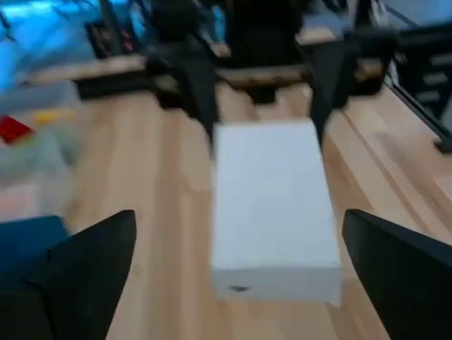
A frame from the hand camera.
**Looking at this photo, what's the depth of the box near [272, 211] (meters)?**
0.154 m

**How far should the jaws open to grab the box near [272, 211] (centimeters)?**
5.9 cm

